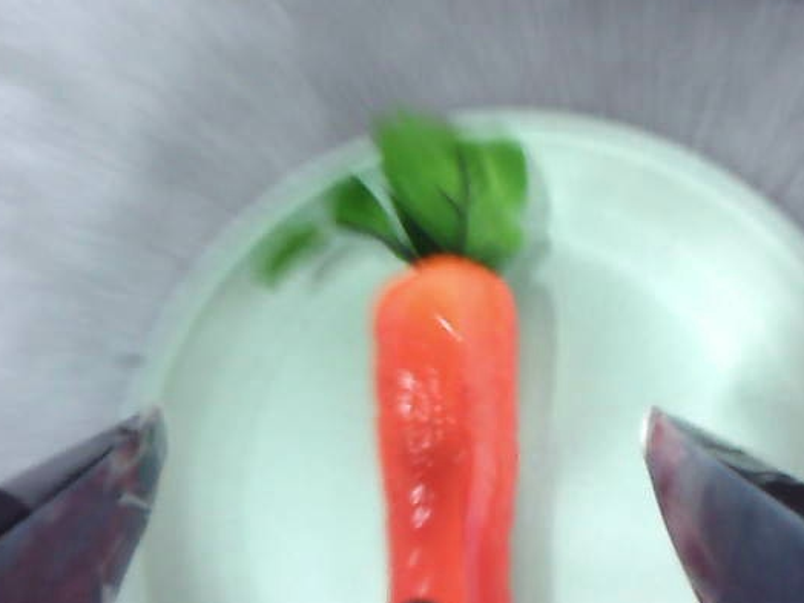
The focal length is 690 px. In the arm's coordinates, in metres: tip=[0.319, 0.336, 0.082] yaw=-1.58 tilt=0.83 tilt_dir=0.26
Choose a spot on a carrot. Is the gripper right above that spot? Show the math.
Carrot: at (442, 416)
Spot straight below the gripper: (449, 460)
Error right in the picture ≈ -0.001 m
Error up in the picture ≈ 0.010 m
Picture right, in the arm's axes = (cos(yaw), sin(yaw)) = (cos(-1.58), sin(-1.58)) = (-0.009, -1.000)
Picture up, in the arm's axes = (-sin(yaw), cos(yaw)) = (1.000, -0.009)
Move = error right × picture right + error up × picture up = -0.001 × (-0.009, -1.000) + 0.010 × (1.000, -0.009) = (0.010, 0.001) m
Target = tip + move = (0.319, 0.336) + (0.010, 0.001) = (0.329, 0.337) m
Length of the move = √(0.010² + 0.001²) = 0.010 m
Lined up (within 0.02 m)? 0.010 < 0.02, so yes
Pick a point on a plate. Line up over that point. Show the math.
Plate: at (675, 326)
Spot straight below the gripper: (449, 460)
Error right in the picture ≈ 0.059 m
Error up in the picture ≈ 0.039 m
Picture right, in the arm's axes = (cos(yaw), sin(yaw)) = (cos(-1.58), sin(-1.58)) = (-0.009, -1.000)
Picture up, in the arm's axes = (-sin(yaw), cos(yaw)) = (1.000, -0.009)
Move = error right × picture right + error up × picture up = 0.059 × (-0.009, -1.000) + 0.039 × (1.000, -0.009) = (0.038, -0.059) m
Target = tip + move = (0.319, 0.336) + (0.038, -0.059) = (0.357, 0.277) m
Length of the move = √(0.038² + (-0.059)²) = 0.070 m
Lined up before moving (within 0.02 m)? 0.070 ≥ 0.02, so no
